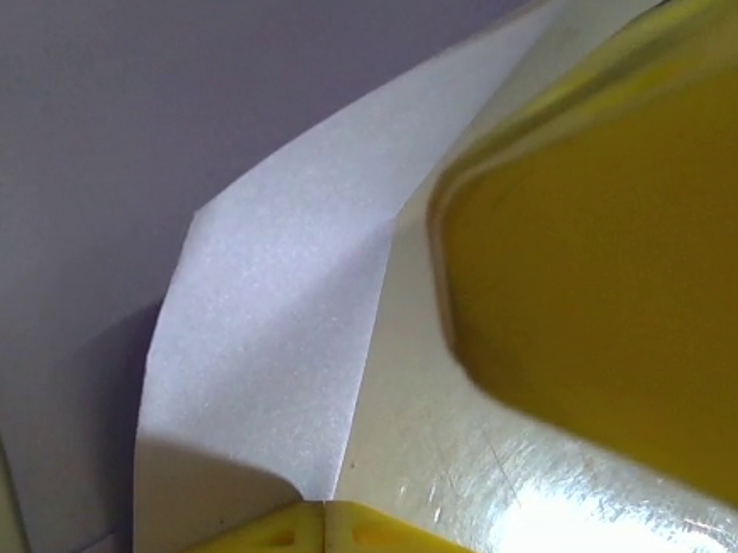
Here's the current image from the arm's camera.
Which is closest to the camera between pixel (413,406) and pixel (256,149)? pixel (256,149)
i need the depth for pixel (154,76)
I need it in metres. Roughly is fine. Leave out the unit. 0.07
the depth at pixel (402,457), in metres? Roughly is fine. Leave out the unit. 0.11
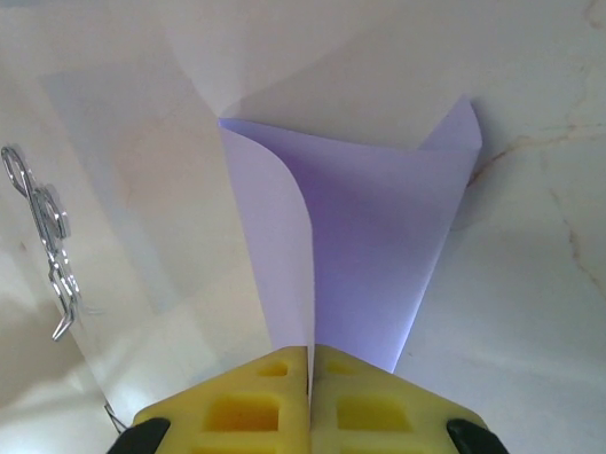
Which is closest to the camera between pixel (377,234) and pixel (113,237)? pixel (377,234)
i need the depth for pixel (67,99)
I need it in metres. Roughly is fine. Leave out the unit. 0.23
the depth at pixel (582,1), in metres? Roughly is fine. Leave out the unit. 0.06
